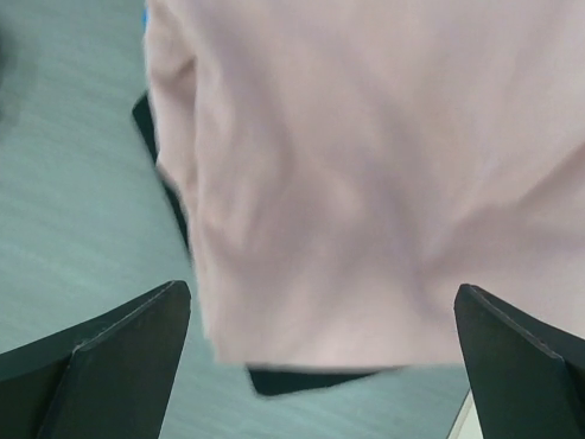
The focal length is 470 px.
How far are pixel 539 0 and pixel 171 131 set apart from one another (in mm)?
184

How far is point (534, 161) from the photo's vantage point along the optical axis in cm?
22.6

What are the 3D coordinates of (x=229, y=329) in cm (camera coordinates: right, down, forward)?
(-3.1, 5.4, 23.0)

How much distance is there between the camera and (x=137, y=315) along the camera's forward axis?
0.112 metres

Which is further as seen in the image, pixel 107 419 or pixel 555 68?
pixel 555 68

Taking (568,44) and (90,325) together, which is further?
(568,44)

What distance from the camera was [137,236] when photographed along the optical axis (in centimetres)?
30.2

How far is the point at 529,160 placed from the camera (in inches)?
8.90

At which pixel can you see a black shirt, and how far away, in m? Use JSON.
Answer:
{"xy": [292, 377], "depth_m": 0.295}

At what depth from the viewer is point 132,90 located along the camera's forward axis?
29.3cm

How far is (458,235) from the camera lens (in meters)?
0.230

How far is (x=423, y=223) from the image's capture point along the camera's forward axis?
230 mm

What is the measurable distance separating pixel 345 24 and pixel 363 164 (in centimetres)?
6.5

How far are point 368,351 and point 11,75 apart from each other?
0.270 m

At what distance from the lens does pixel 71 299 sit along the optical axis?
0.311 m

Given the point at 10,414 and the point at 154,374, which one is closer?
the point at 10,414

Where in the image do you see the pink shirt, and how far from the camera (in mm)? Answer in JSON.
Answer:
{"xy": [421, 154], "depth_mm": 229}

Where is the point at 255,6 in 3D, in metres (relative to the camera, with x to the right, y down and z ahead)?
(-0.017, -0.101, 0.224)

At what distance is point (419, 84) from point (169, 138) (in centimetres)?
12.3
